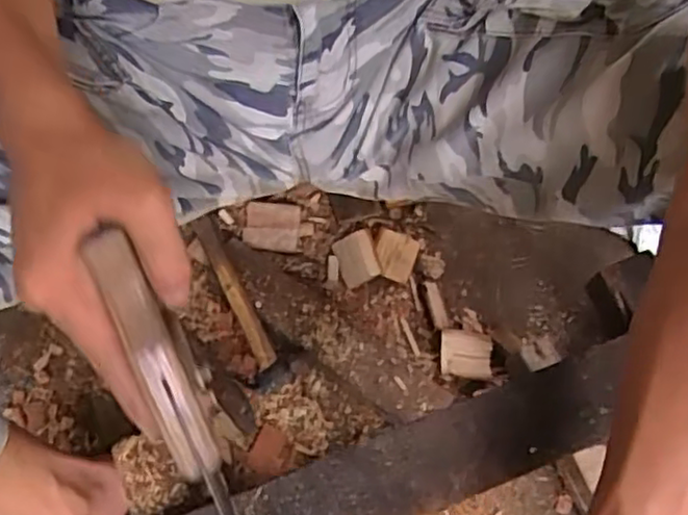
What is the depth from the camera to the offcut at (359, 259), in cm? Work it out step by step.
Edges: (348, 234), (365, 283)
Actual size across the view: about 6.4 cm
Size in the image = sqrt((365 - 348)^2 + (283 - 234)^2) = 52 px
Focal length: about 690 px
Distance from the camera = focal length * actual size / size in the image = 690 * 6.4 / 52 = 84.9 cm
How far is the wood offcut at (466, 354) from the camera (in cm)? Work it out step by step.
Edges: (440, 349), (492, 349)
Actual size across the view: about 6.3 cm
Size in the image = 492 - 440 = 52 px
Distance from the camera = focal length * actual size / size in the image = 690 * 6.3 / 52 = 83.6 cm
